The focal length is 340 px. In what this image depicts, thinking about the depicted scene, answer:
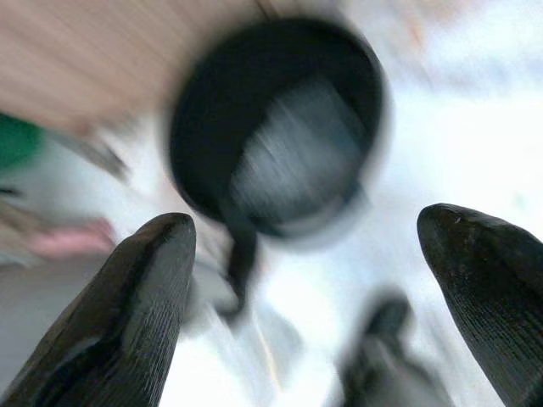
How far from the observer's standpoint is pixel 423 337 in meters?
0.565

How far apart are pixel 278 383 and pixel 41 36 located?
2.194ft

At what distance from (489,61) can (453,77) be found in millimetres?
61

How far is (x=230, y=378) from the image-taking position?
67.6cm

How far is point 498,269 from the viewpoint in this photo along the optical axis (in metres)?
0.067

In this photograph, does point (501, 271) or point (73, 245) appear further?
point (73, 245)

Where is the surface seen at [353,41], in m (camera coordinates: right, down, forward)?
(0.093, -0.185, 0.393)

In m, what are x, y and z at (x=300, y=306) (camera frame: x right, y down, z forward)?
(0.054, 0.197, 0.646)

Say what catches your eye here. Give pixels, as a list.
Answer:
- bin (204,111)

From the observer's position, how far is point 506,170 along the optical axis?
22.19 inches

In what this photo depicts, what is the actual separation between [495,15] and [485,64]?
0.303 feet

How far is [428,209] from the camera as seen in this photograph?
0.311 feet

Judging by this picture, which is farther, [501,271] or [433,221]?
[433,221]

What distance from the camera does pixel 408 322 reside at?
0.573m

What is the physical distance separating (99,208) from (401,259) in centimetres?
72.4

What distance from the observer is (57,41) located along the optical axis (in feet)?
1.510

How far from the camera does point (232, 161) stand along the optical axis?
55.6 cm

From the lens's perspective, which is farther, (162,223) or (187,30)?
(187,30)
